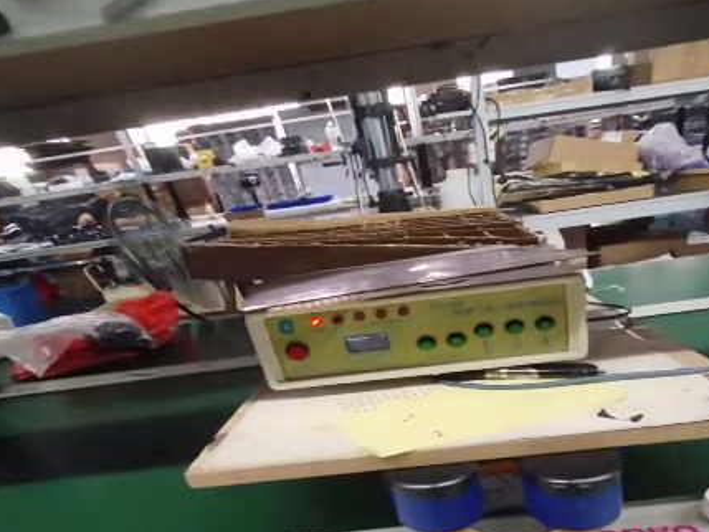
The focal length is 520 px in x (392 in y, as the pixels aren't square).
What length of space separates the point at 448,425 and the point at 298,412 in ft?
0.419

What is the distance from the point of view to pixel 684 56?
1.861 metres

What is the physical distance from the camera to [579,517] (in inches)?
9.97

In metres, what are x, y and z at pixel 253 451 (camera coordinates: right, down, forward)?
(-0.069, 0.162, 0.322)

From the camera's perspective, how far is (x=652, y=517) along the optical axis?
29.6cm

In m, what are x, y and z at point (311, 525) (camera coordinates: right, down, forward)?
(-0.036, 0.266, 0.359)

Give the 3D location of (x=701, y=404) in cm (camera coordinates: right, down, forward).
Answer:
(21.2, 10.9, 28.0)

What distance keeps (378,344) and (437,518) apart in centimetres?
17.5

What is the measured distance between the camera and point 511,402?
1.092ft

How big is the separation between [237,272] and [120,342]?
0.354 m

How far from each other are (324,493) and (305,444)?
0.093 metres

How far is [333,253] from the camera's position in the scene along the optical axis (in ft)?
2.169

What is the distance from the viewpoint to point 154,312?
100.2cm

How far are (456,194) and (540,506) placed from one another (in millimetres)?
1892

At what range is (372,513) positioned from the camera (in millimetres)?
347

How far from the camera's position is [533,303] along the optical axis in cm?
37.8

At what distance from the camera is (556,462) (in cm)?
26.8
